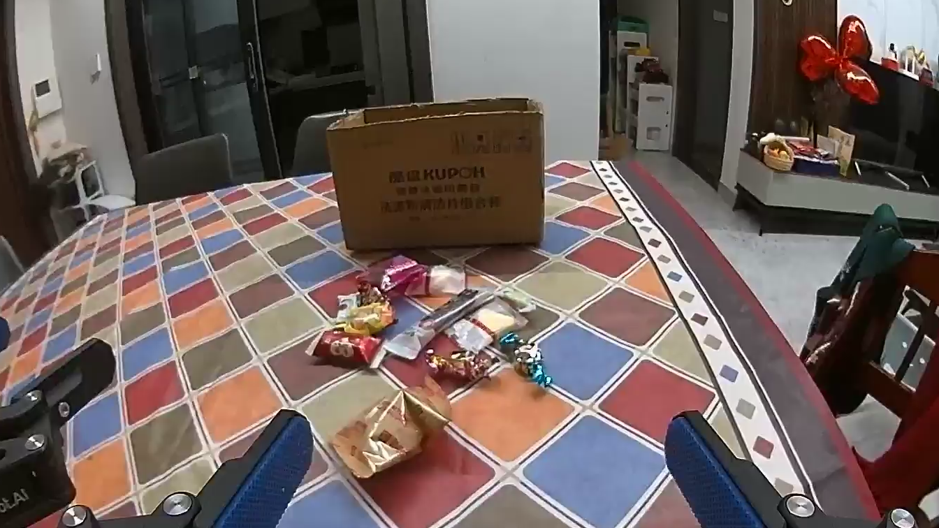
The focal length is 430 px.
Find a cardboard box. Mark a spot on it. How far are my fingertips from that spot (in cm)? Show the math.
Where the fingertips would meet: at (493, 403), depth ≈ 12.9 cm
Cardboard box: at (438, 177), depth ≈ 44.2 cm
Forward = object depth - fingertip depth = 44.2 - 12.9 = 31.3 cm
Right of the fingertips ≈ -5.5 cm
Down from the fingertips ≈ -14.9 cm
Total distance = √(forward² + right² + down²) = √(31.3² + (-5.5)² + (-14.9)²) = 35.1 cm
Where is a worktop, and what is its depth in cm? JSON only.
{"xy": [553, 502], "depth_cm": 22.5}
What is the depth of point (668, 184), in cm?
274.0
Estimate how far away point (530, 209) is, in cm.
46.0
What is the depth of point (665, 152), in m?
3.405
